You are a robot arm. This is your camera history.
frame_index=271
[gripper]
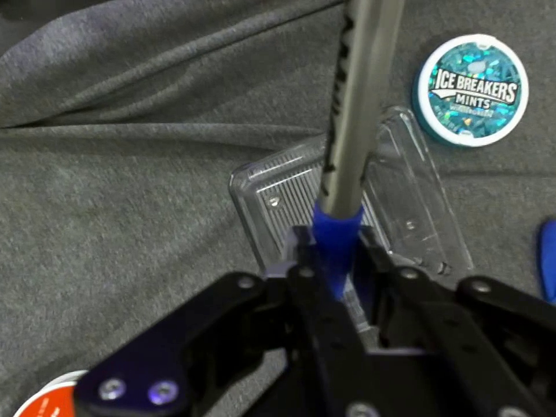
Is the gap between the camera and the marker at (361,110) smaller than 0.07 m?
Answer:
No.
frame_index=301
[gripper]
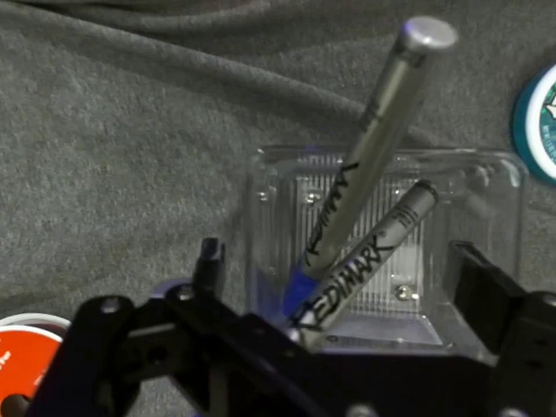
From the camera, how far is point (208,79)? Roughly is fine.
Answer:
0.25 m.
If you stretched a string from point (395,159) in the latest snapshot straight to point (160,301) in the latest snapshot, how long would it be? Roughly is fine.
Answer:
0.19 m.
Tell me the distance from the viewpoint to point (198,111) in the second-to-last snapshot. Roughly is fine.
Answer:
0.31 m.
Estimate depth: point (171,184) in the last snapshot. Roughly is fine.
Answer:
0.25 m.
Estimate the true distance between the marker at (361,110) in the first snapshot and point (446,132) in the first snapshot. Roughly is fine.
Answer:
0.20 m.
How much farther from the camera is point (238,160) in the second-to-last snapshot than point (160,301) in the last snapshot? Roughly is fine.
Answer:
0.19 m.
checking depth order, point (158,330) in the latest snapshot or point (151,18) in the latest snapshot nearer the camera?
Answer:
Point (158,330) in the latest snapshot.
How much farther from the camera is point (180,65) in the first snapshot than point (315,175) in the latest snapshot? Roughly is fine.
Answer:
0.04 m.
